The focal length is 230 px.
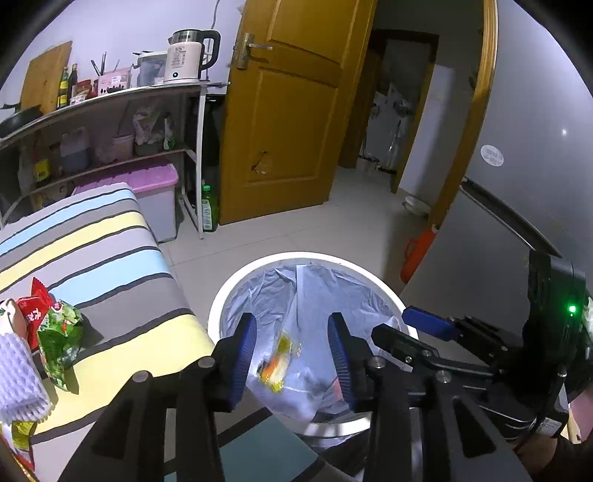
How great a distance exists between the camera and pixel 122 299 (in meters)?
0.160

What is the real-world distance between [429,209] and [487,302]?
1807mm

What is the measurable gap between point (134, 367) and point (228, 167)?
40.37 inches

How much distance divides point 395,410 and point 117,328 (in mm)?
195

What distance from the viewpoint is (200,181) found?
2.865 feet

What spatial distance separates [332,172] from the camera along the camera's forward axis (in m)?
1.479

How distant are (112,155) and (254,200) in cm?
81.2

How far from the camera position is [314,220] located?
1414 mm

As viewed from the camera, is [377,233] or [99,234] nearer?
[99,234]

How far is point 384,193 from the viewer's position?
2.216 meters

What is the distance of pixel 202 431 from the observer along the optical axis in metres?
0.045

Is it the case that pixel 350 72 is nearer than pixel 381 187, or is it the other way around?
pixel 350 72

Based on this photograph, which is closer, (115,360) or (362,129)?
(115,360)

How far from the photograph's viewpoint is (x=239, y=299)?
280 mm

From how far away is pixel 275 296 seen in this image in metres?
0.343

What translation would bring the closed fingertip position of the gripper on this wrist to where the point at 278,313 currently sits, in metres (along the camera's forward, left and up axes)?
(0.239, 0.026, -0.055)

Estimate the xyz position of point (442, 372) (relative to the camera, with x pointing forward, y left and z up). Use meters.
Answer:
(0.065, -0.056, -0.043)

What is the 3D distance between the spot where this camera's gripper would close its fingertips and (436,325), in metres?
0.133

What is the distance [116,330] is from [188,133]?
46.10 inches

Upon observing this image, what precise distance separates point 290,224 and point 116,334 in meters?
1.216

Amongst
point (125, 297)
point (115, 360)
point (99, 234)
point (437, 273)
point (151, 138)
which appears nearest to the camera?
point (115, 360)

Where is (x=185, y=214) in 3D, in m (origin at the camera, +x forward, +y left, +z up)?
(1.199, 0.631, 0.261)

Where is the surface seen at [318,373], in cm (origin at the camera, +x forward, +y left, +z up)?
(36.1, -4.3, -19.9)

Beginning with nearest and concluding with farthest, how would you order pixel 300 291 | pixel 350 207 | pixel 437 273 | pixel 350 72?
pixel 300 291 < pixel 437 273 < pixel 350 72 < pixel 350 207

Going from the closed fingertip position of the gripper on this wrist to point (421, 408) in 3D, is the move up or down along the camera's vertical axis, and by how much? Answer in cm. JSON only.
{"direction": "down", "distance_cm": 2.1}

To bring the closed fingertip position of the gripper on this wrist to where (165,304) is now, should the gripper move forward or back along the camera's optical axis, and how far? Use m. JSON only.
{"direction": "forward", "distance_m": 0.039}

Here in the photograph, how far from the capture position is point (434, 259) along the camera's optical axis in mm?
532
